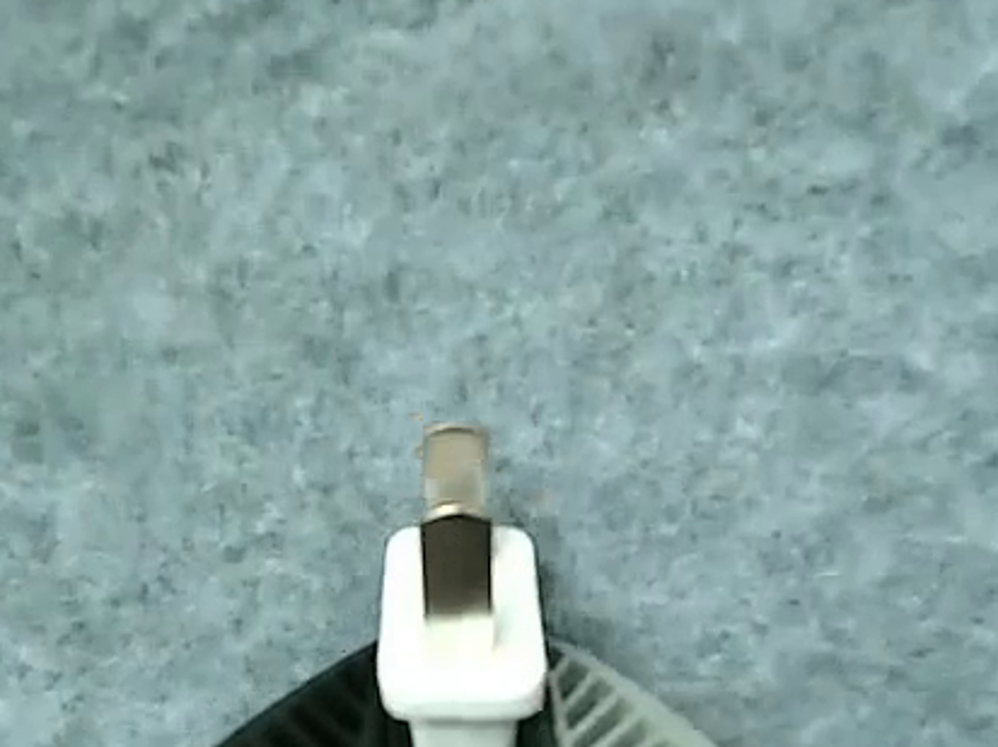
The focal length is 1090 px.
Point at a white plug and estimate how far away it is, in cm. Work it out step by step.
Position in the image: (460, 641)
Edge pixels: (378, 656), (544, 656)
Apparent size = 544 - 378 = 166 px
Real size ~ 1.6 cm
Depth = focal length * real size / apparent size = 1090 * 1.6 / 166 = 10.5 cm
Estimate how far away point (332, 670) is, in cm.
11.6
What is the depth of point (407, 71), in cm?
10.1
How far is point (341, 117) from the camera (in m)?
0.102
